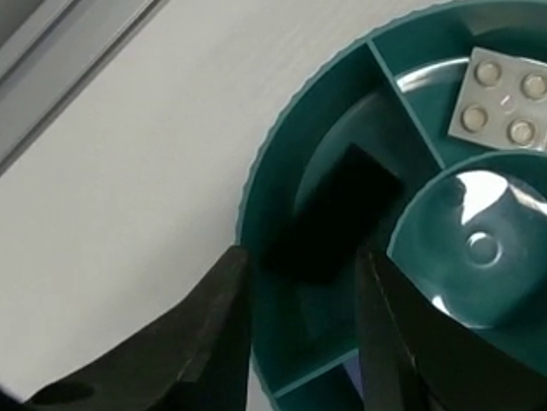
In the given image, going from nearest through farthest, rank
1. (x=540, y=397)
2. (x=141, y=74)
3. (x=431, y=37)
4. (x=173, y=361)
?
(x=540, y=397) → (x=173, y=361) → (x=431, y=37) → (x=141, y=74)

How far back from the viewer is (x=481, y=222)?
0.245 metres

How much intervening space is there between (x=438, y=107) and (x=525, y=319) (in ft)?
0.264

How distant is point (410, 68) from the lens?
0.240 meters

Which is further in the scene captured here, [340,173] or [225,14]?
[225,14]

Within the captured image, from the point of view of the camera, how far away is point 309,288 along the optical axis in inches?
9.28

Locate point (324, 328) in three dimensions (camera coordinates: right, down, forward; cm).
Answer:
(1.8, 4.1, 23.3)

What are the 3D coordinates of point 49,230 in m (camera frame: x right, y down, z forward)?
(-0.099, 0.011, 0.313)

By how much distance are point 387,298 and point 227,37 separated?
207mm

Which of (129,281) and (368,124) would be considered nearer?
(368,124)

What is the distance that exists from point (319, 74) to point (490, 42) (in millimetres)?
71

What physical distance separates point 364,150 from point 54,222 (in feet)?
0.488

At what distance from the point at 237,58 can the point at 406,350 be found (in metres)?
0.223

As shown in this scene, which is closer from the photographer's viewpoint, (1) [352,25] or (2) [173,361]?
(2) [173,361]

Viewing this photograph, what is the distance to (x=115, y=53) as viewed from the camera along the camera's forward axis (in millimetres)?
318

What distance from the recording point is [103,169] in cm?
30.7

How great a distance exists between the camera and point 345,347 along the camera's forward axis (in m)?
0.194

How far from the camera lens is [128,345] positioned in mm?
95

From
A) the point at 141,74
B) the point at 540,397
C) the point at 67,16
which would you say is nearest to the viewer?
the point at 540,397

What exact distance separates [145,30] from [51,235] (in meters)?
0.101

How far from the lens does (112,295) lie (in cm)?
30.7

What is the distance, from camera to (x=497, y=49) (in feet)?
0.748

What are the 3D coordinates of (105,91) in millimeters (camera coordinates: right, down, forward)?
(-74, -51, 306)
